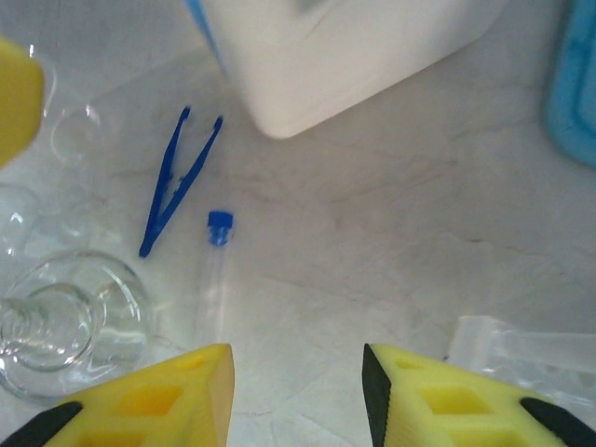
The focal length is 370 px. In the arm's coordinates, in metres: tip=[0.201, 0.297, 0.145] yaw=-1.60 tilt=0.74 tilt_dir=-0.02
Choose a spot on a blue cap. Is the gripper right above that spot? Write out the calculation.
Blue cap: at (220, 223)
Spot straight below the gripper: (300, 345)
Gap right in the image ≈ -0.048 m
Gap up in the image ≈ 0.073 m
Image right, in the arm's axes = (cos(yaw), sin(yaw)) = (cos(-1.60), sin(-1.60)) = (-0.029, -1.000)
Image up, in the arm's axes = (-sin(yaw), cos(yaw)) = (1.000, -0.029)
Move = gap right × image right + gap up × image up = -0.048 × (-0.029, -1.000) + 0.073 × (1.000, -0.029) = (0.074, 0.046) m
Goal = tip + move = (0.201, 0.297) + (0.074, 0.046) = (0.275, 0.343) m
Distance to move = √(0.074² + 0.046²) = 0.087 m
Lined up (within 0.02 m)? 0.087 ≥ 0.02, so no
